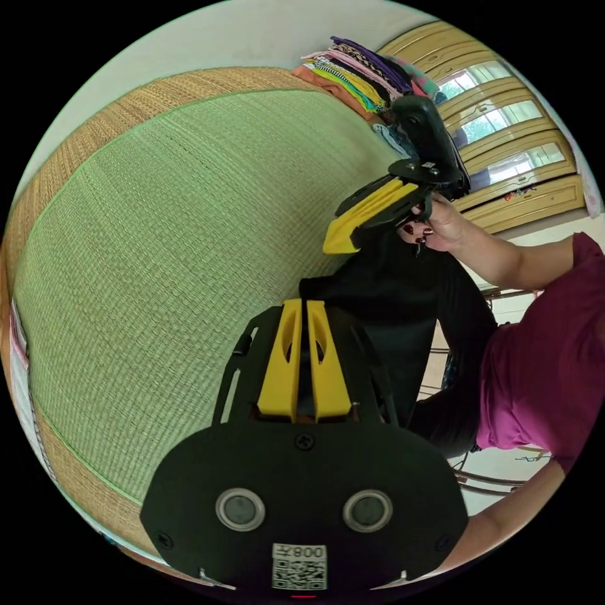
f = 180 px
The nearer to the camera, of pixel (234, 173) and the green woven mat at (176, 252), is the green woven mat at (176, 252).
From the viewpoint of this photo, pixel (254, 261) is 12.2 inches away.
The range from the camera to pixel (207, 178) is 10.7 inches.
Taking depth into account, pixel (171, 182) and the green woven mat at (176, 252) are 6.4 inches apart.
Pixel (287, 189) is at a depth of 14.0 inches.
From the viewpoint of this photo, pixel (205, 185) is 10.6 inches away.
